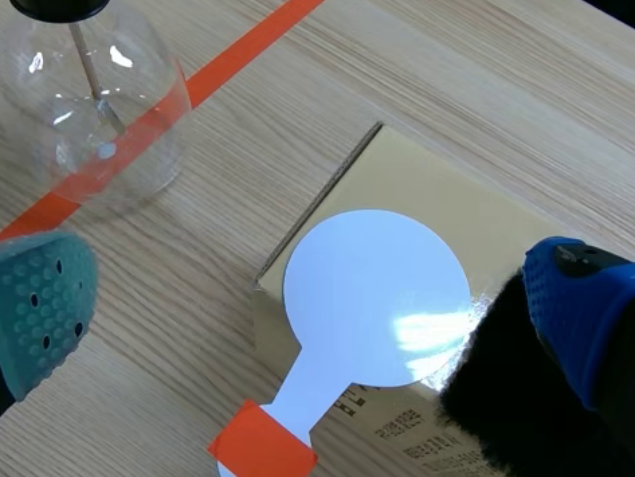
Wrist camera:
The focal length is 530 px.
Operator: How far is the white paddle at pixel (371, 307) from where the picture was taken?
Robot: around 19.5 centimeters
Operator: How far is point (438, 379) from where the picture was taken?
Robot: around 18.3 centimeters
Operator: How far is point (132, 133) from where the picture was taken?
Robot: around 26.7 centimeters
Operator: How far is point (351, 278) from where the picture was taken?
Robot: around 20.0 centimeters
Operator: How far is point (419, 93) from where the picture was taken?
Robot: around 38.2 centimeters
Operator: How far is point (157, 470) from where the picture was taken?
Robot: around 25.8 centimeters
